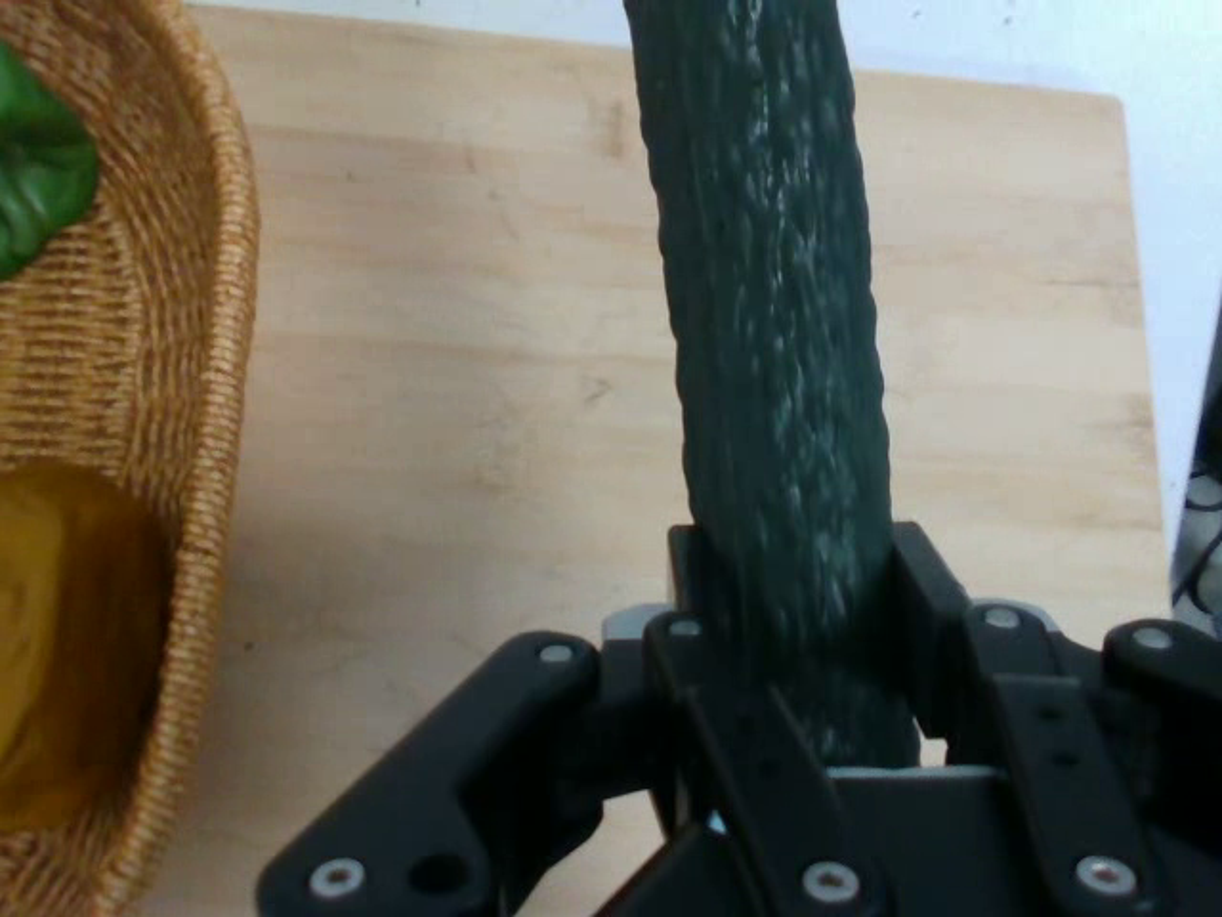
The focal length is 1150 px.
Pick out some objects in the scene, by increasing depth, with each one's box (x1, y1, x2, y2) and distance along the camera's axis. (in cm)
1. yellow brown vegetable: [0, 464, 170, 831]; 29.4 cm
2. green pepper: [0, 44, 99, 279]; 33.2 cm
3. brown wicker basket: [0, 0, 258, 917]; 35.5 cm
4. wooden cutting board: [149, 10, 1165, 917]; 36.8 cm

